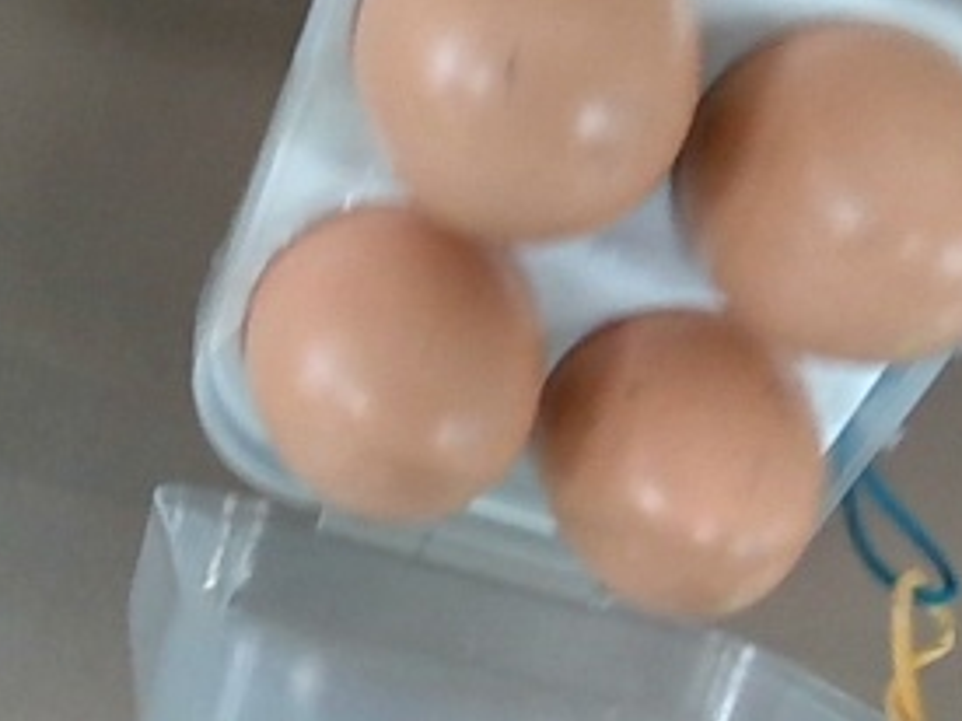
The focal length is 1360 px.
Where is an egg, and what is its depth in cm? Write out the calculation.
Pixel: (526, 54)
Edge pixels: (354, 82), (696, 33)
Size in pixels = sqrt((696 - 354)**2 + (82 - 33)**2) = 345 px
Actual size ~ 4.1 cm
Distance from the camera = focal length * actual size / size in pixels = 1360 * 4.1 / 345 = 16.2 cm
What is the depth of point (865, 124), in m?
0.163
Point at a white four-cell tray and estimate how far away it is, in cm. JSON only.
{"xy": [624, 274], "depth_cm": 19.0}
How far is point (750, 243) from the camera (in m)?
0.171
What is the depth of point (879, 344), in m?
0.173
